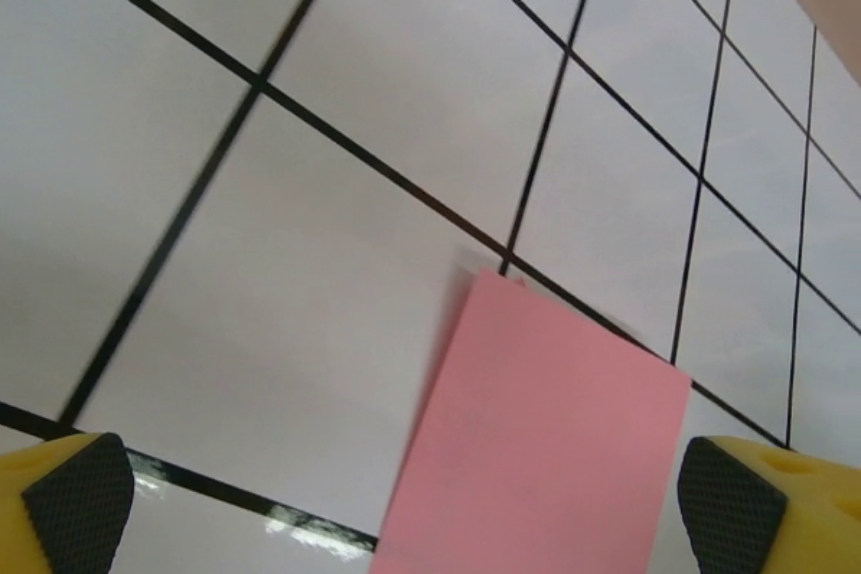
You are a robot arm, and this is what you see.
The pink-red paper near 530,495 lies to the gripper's right.
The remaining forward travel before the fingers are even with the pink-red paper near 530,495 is 2.5 in.
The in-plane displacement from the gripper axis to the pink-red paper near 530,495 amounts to 1.7 in to the right and 3.2 in down.
